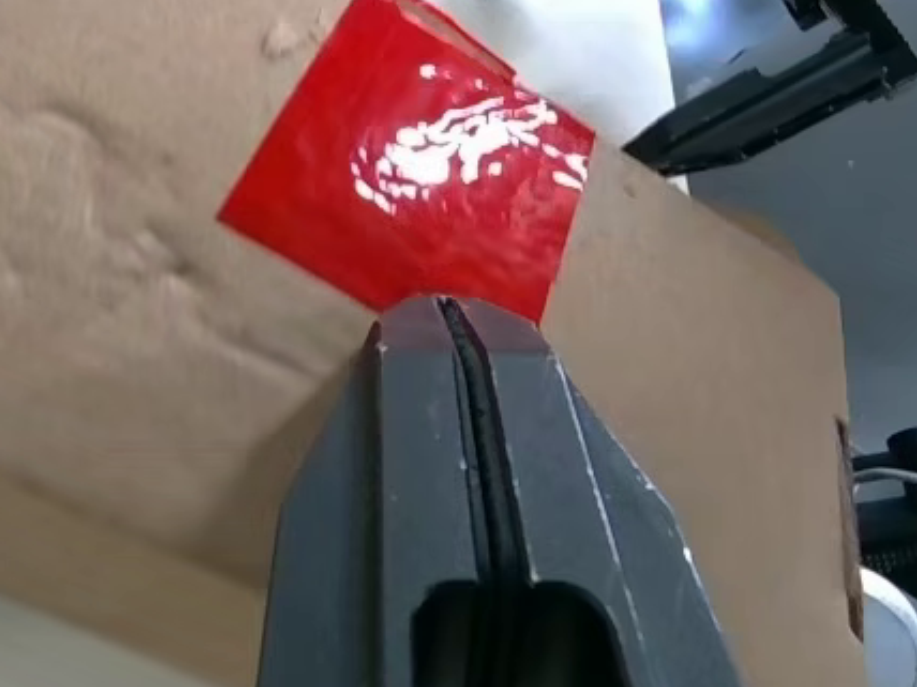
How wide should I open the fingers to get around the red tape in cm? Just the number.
4.5
